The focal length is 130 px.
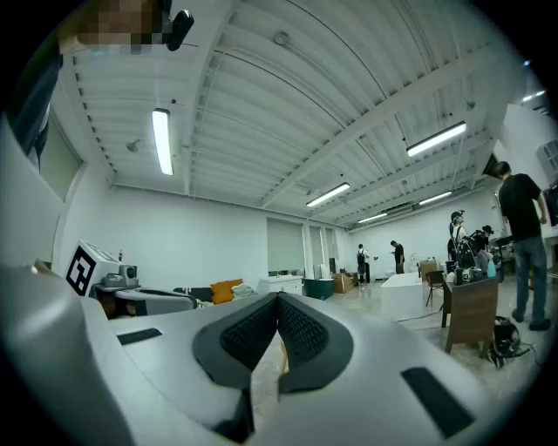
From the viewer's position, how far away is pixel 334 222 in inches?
210.84

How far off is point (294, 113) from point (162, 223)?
318.2cm

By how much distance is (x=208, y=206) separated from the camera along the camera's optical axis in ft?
9.844

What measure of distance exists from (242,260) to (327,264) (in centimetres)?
336.1

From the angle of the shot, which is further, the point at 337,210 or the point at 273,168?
the point at 337,210

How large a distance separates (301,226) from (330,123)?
3539 millimetres

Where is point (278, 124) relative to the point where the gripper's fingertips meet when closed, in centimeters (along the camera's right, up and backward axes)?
(-0.6, 143.5, -141.7)

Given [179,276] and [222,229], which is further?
[222,229]

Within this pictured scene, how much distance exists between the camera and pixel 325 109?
128.8 centimetres

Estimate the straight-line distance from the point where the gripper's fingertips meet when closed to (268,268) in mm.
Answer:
3658

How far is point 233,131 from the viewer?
1579 millimetres

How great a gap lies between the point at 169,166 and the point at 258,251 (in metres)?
2.692

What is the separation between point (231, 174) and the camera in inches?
98.08

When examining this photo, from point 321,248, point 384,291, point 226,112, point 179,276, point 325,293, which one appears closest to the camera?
point 226,112

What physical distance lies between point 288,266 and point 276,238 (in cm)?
93.9

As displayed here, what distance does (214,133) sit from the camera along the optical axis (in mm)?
1554

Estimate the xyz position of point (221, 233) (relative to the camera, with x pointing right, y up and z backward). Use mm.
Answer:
(-1407, -169, -3014)

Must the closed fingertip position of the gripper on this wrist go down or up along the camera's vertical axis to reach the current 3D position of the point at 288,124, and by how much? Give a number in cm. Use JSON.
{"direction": "up", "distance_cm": 144.2}

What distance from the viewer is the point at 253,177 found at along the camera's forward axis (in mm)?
2628

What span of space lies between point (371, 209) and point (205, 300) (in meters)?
5.761

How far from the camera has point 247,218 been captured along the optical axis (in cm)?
351.3

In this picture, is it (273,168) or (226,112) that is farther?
(273,168)

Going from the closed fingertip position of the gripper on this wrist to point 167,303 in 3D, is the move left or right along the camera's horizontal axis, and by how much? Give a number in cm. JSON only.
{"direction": "left", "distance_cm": 13.0}

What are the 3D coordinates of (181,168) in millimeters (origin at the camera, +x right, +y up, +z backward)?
(-1863, 1098, -2057)

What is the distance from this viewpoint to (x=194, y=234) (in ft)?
8.733

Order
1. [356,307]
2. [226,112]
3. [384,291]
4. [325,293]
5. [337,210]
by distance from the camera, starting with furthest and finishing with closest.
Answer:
1. [337,210]
2. [325,293]
3. [356,307]
4. [384,291]
5. [226,112]

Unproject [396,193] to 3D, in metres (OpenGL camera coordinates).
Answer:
(3.708, 1.026, -3.317)
